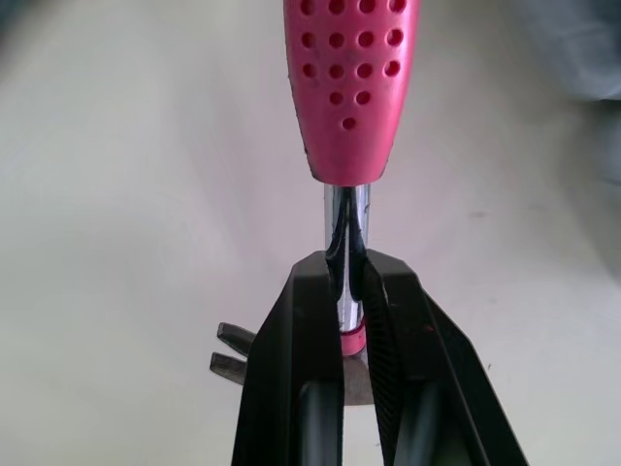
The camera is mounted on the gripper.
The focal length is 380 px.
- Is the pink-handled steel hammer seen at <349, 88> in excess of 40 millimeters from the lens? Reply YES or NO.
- YES
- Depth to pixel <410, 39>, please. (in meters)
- ~0.068 meters
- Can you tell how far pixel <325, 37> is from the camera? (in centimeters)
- ~6.5 centimeters
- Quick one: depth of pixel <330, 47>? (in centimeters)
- ~6.6 centimeters
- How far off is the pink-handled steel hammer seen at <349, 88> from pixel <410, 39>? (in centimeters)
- ~1.4 centimeters
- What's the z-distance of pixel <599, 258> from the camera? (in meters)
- ~0.175 meters
